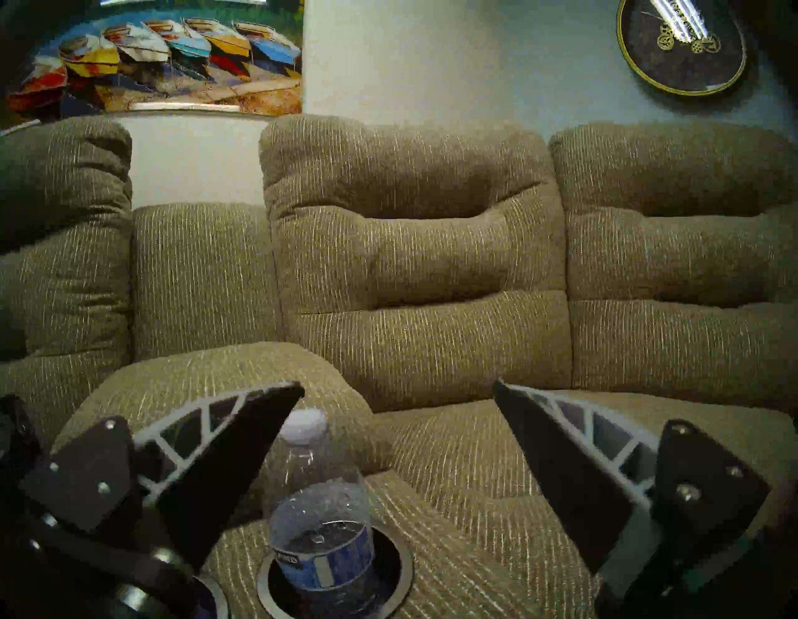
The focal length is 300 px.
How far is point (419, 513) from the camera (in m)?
0.237
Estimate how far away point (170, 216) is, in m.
0.586
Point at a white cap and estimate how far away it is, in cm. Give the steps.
Location: (306, 424)
Edge pixels: (300, 409), (304, 445)
Span in pixels = sqrt((304 - 300)**2 + (445 - 409)**2) = 36 px
True span ~ 2.1 cm
Depth = focal length * true span / span in pixels = 300 * 2.1 / 36 = 17.5 cm
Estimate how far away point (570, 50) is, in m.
1.159
